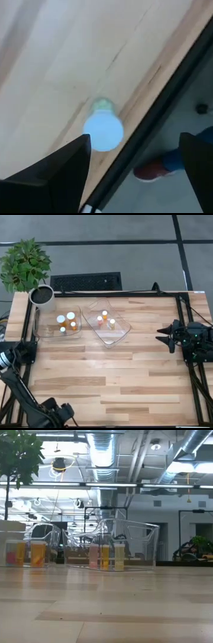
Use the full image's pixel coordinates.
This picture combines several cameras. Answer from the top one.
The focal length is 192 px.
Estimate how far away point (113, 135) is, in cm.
12.6
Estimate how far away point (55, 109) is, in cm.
18.3
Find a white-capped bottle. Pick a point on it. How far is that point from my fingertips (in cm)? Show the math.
Where the fingertips would meet: pixel (134, 141), depth ≈ 11.0 cm
White-capped bottle: pixel (102, 127), depth ≈ 12.4 cm
Ahead = object depth - fingertip depth = 12.4 - 11.0 = 1.4 cm
Right of the fingertips ≈ -1.9 cm
Down from the fingertips ≈ -0.7 cm
Total distance = √(ahead² + right² + down²) = √(1.4² + (-1.9)² + (-0.7)²) = 2.5 cm
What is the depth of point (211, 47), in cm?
17.8
